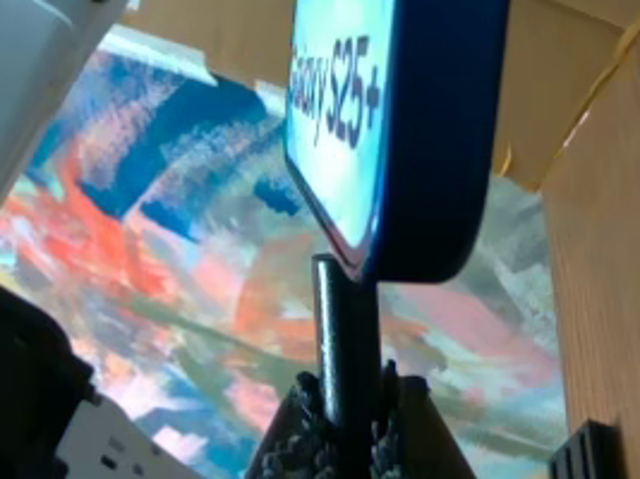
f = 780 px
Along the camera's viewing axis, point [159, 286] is 111.2 cm out.
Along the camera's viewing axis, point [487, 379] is 112.0 cm out.
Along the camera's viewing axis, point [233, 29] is 80.7 cm out.
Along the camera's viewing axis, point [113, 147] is 96.2 cm out.
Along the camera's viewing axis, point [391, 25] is 6.1 cm out.
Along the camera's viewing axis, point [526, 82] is 78.7 cm out.
